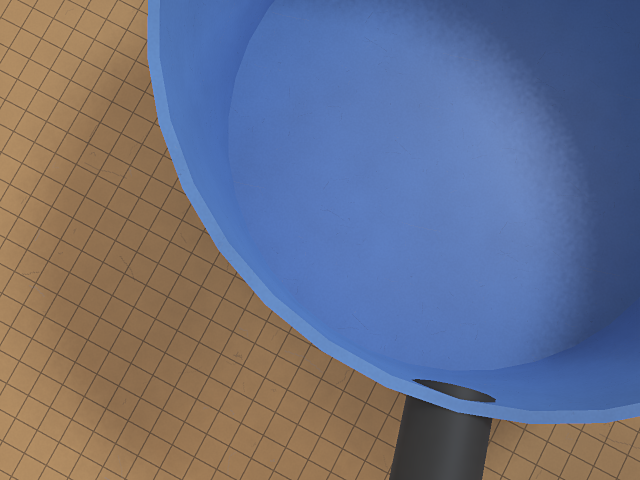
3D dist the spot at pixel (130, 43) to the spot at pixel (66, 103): 1.4 inches
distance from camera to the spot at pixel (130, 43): 11.9 inches
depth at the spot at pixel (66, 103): 11.8 inches
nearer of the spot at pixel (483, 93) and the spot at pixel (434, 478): The spot at pixel (434, 478)
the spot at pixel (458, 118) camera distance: 11.6 inches
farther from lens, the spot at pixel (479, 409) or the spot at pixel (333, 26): The spot at pixel (333, 26)
